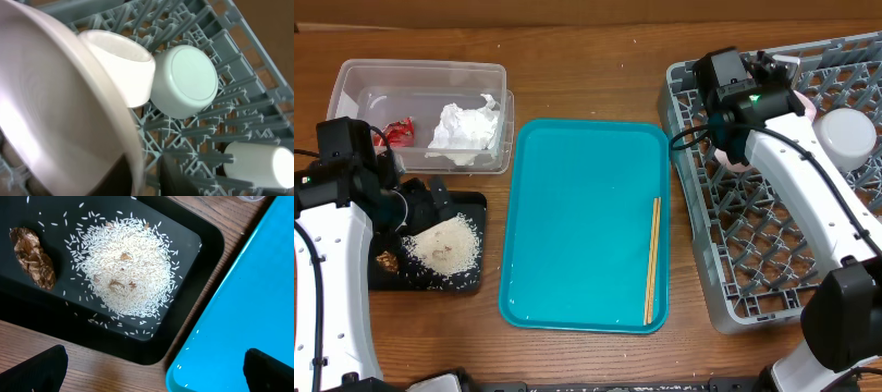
the teal tray seen at <270, 289> z distance from camera: 273 millimetres
tool tip to the black tray seen at <7, 289>: 216 millimetres
the teal tray seen at <270, 289> L-R distance from jaws: 169 millimetres to the right
